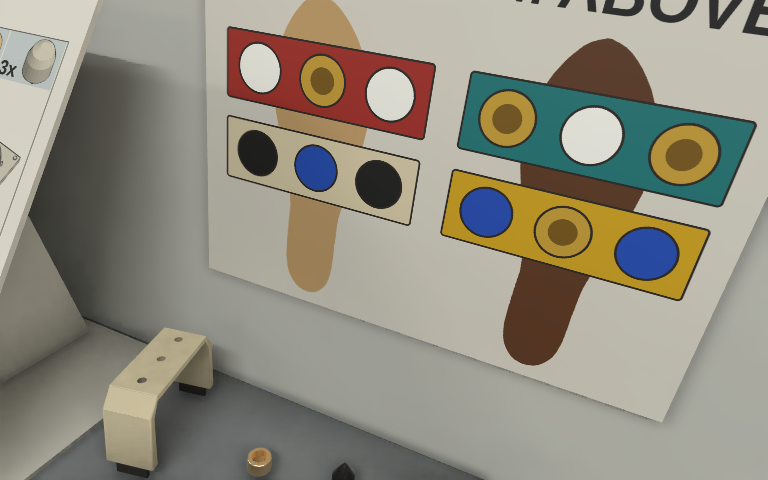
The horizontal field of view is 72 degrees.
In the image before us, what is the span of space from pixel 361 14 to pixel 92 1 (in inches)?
5.36

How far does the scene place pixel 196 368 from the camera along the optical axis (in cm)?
37.5

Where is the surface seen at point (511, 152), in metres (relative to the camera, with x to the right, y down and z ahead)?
(0.064, -0.044, 0.269)

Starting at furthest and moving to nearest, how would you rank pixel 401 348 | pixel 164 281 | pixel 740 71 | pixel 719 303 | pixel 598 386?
1. pixel 164 281
2. pixel 401 348
3. pixel 598 386
4. pixel 719 303
5. pixel 740 71

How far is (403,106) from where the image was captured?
0.28 metres

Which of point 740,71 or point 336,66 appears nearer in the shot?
point 740,71

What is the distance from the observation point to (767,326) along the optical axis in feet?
0.84

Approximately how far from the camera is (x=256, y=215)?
344 millimetres

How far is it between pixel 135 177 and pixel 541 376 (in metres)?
0.30

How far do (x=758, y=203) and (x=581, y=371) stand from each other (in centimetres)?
12.2

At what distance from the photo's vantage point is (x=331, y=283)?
0.34m

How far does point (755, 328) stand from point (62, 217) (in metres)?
0.47

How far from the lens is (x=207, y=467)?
33.3cm

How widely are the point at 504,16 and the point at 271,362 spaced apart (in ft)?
0.92

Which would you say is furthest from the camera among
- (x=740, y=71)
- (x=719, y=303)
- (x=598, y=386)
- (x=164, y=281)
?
(x=164, y=281)

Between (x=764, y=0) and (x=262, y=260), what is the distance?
295 mm

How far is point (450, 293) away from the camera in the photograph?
31.1 cm

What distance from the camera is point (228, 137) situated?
1.085 feet

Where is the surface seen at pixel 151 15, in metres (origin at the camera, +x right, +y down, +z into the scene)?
(-0.142, -0.137, 0.325)

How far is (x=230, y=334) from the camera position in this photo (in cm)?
39.9

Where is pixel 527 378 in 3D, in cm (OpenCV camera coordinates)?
(8.6, 8.3, 31.7)

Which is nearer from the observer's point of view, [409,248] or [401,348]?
[409,248]

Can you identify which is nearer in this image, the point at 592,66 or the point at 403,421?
the point at 592,66
